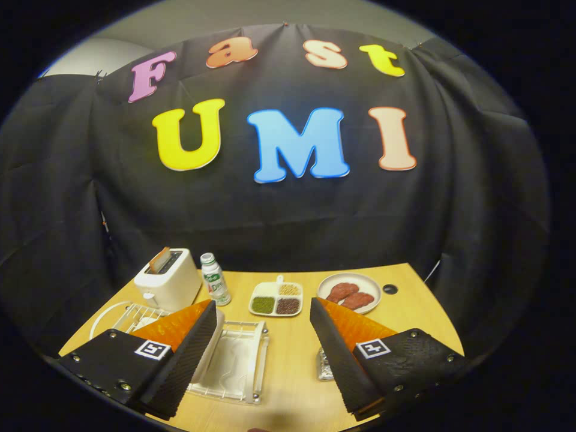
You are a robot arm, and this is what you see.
Q: The white plate at pixel (365, 287) — depth?
Options: 22.4 in | 92.0 in | 186.4 in | 45.4 in
A: 22.4 in
Q: Is the camera closer to the pale wooden table at pixel (291, 360) than to the spot at pixel (194, 120)?
Options: No | Yes
A: Yes
Q: Between the spot at pixel (376, 254) and the spot at pixel (210, 84), what's closest to the camera?
Options: the spot at pixel (376, 254) | the spot at pixel (210, 84)
A: the spot at pixel (210, 84)
Q: Work out how far the spot at pixel (132, 250) is from the camera's viewpoint.
Options: 28.7 in | 50.0 in
A: 28.7 in
Q: Estimate how far the spot at pixel (363, 96) lies from the pale wooden table at pixel (291, 360) in the physical scene.
Options: 53.7 in | 26.7 in | 37.8 in
A: 37.8 in
